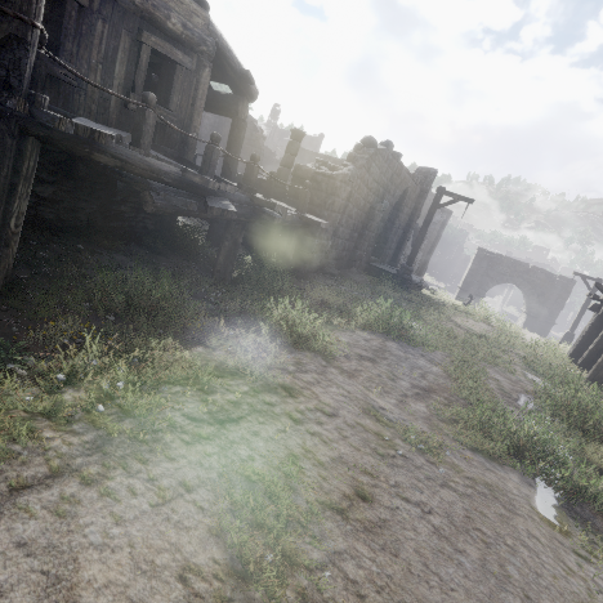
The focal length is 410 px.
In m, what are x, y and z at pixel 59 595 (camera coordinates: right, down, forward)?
(-1.09, 1.32, 1.81)

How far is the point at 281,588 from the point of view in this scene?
2252mm

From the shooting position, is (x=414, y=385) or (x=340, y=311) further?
(x=340, y=311)

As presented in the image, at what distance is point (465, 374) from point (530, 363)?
4.42m

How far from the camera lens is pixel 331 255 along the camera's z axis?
15.1 meters

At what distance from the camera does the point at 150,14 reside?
23.6 feet

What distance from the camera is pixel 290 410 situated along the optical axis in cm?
424

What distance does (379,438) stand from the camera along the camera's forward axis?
4.45 m

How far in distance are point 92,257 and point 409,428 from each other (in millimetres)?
5453

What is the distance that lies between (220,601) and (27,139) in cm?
467

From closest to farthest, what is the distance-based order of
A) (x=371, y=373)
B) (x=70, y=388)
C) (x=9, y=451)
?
(x=9, y=451) < (x=70, y=388) < (x=371, y=373)

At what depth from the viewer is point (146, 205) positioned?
238 inches

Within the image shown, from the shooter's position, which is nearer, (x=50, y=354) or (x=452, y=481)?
(x=50, y=354)

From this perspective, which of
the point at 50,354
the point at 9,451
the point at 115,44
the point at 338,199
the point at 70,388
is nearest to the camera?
the point at 9,451

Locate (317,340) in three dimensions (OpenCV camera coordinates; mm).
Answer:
(222, 588, 6347)

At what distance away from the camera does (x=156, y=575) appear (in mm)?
2104

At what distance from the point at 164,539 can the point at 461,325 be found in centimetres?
1355

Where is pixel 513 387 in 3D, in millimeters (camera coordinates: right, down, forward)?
(4160, 1680, 8607)

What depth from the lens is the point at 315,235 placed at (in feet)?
39.5

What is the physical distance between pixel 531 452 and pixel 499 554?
213 centimetres

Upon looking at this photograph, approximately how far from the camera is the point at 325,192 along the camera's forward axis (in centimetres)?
1183

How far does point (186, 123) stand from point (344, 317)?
221 inches

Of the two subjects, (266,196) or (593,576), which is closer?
(593,576)
